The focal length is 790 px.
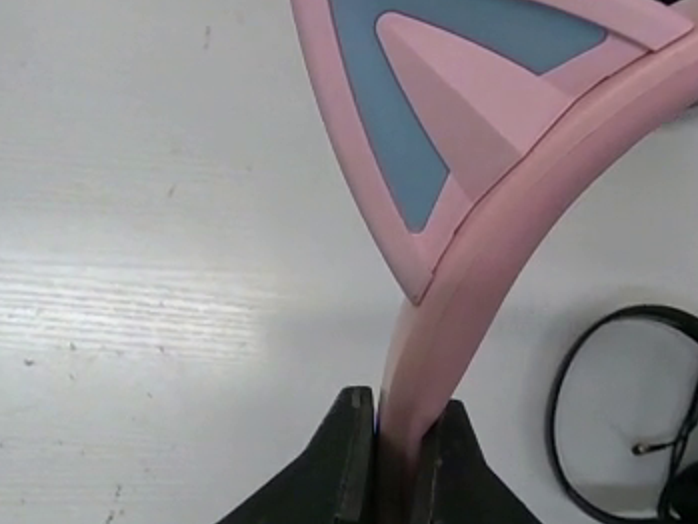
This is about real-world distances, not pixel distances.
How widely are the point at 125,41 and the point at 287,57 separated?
0.099m

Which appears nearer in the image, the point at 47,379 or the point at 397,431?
the point at 397,431

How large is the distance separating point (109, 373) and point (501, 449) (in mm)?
250

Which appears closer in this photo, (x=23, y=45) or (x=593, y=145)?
(x=593, y=145)

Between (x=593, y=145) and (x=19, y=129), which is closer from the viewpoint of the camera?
(x=593, y=145)

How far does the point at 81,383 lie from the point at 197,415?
0.070 meters

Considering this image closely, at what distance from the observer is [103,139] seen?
504 mm

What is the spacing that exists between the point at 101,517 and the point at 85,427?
5.4 cm

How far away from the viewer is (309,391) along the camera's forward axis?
0.499 metres

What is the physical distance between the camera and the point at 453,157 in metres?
0.112

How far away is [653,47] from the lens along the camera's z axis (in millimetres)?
102

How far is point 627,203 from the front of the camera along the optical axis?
541 millimetres

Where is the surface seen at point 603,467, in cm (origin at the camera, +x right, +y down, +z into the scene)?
(17.3, 14.0, 51.3)

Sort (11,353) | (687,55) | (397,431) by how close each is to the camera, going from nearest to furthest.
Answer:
(687,55)
(397,431)
(11,353)

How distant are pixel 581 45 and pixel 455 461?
0.058 meters

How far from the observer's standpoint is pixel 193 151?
1.673 ft

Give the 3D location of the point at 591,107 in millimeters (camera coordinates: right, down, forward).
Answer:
(33, -21, 105)

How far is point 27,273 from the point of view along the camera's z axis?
48.8 centimetres

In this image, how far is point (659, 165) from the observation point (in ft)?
1.798

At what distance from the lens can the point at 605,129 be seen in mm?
105

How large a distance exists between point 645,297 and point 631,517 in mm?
153

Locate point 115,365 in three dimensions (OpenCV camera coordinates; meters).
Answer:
(-0.140, 0.063, 0.488)

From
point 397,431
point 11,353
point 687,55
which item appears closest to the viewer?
point 687,55
